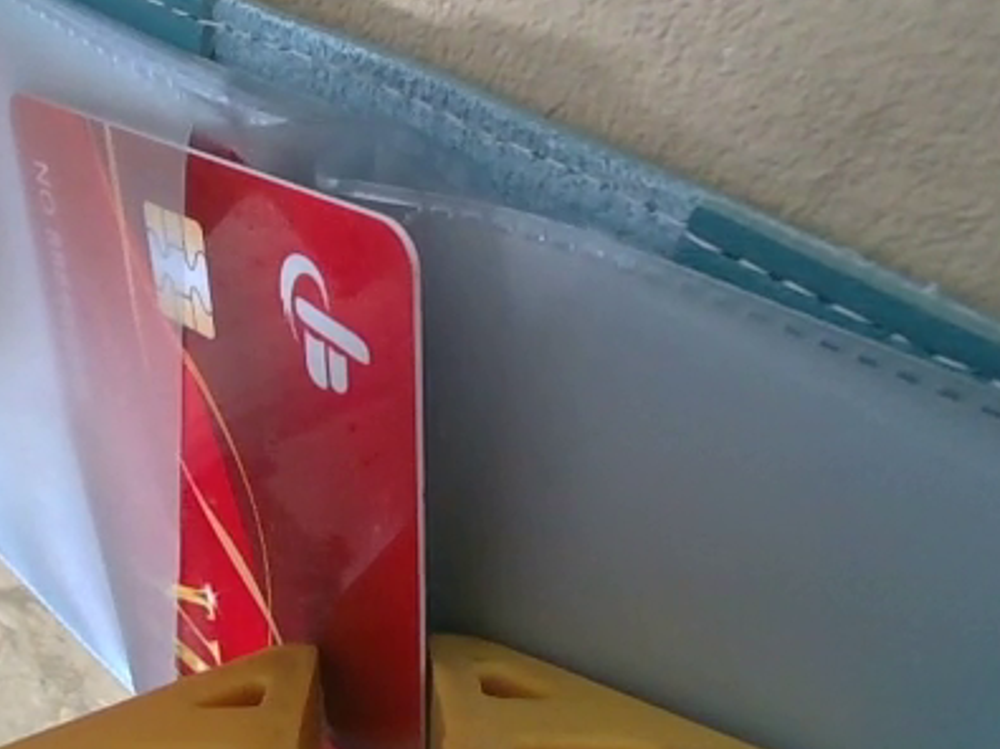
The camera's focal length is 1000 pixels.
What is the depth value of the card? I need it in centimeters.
About 8.6 cm.
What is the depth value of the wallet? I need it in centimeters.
About 6.7 cm.
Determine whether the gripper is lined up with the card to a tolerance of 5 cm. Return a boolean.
True
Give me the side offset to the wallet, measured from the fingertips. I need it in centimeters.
2.5 cm to the right.
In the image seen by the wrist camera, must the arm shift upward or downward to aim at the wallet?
Up.
